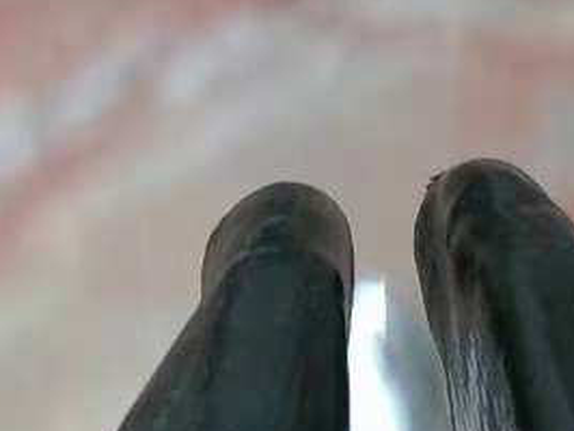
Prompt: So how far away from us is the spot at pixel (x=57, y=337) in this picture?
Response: Approx. 19.6 centimetres

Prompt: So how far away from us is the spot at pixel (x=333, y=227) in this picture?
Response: Approx. 9.0 centimetres

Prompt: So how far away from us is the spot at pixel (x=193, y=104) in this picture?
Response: Approx. 26.7 centimetres

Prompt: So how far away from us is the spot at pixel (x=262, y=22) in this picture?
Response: Approx. 30.4 centimetres

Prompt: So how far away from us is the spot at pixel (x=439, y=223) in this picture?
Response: Approx. 9.1 centimetres

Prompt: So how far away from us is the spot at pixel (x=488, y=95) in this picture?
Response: Approx. 25.6 centimetres

